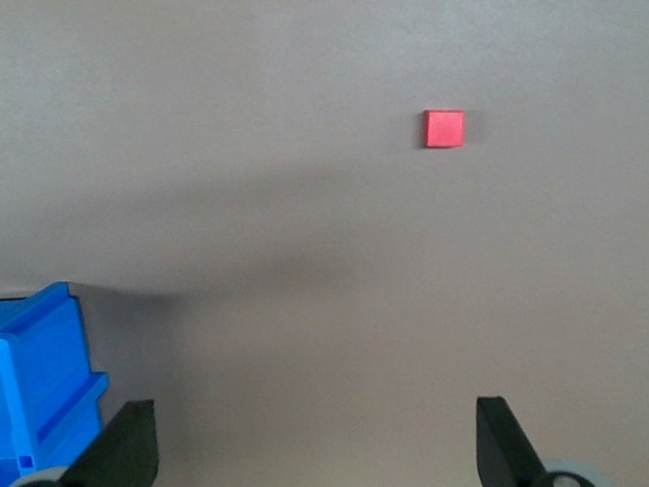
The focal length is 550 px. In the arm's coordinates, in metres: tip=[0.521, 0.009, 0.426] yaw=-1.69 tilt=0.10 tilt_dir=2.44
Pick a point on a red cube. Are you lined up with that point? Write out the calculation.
Red cube: pixel (444, 124)
Going straight down, the gripper lands at: (361, 186)
Offset right in the picture ≈ 0.083 m
Offset up in the picture ≈ 0.065 m
Picture right, in the arm's axes = (cos(yaw), sin(yaw)) = (cos(-1.69), sin(-1.69)) = (-0.119, -0.993)
Picture up, in the arm's axes = (-sin(yaw), cos(yaw)) = (0.993, -0.119)
Move = offset right × picture right + offset up × picture up = 0.083 × (-0.119, -0.993) + 0.065 × (0.993, -0.119) = (0.055, -0.090) m
Goal = tip + move = (0.521, 0.009) + (0.055, -0.090) = (0.576, -0.081) m
Distance to move = √(0.055² + (-0.090)²) = 0.105 m
Lined up (within 0.02 m)? 0.105 ≥ 0.02, so no
